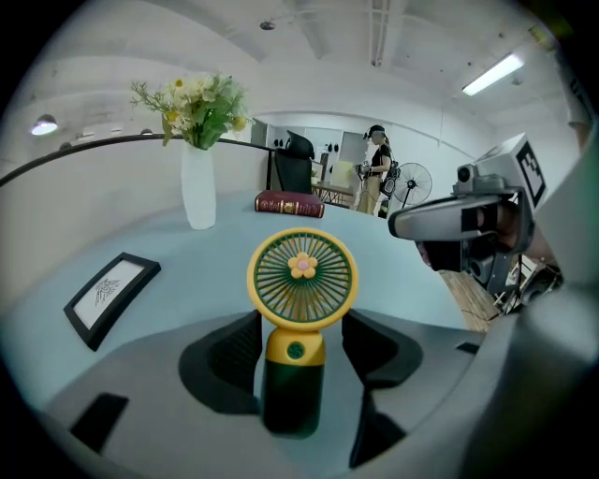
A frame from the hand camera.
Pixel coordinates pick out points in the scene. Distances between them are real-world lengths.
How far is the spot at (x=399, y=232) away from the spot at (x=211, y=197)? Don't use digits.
thirty-five centimetres

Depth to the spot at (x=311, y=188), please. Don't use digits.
one hundred twenty-one centimetres

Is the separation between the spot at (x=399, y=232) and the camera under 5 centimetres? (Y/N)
N

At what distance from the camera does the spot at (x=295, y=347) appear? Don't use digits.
seven centimetres

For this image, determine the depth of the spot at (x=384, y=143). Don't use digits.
one hundred twenty-eight centimetres

